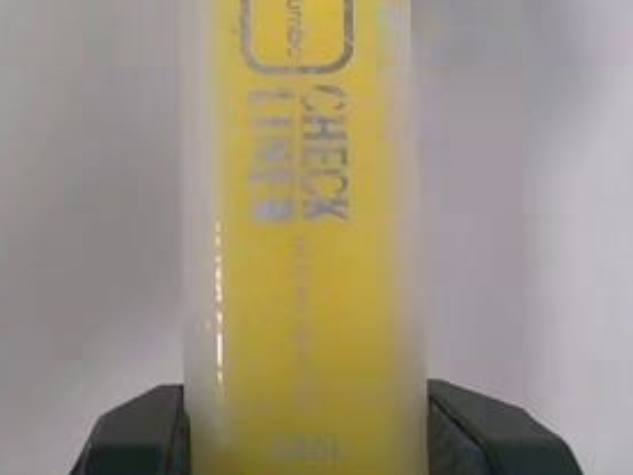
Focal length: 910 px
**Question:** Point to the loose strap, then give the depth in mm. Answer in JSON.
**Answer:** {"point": null, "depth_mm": null}

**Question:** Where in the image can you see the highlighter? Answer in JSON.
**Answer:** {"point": [299, 212]}

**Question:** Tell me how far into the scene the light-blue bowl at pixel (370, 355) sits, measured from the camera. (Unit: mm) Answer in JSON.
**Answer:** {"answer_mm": null}

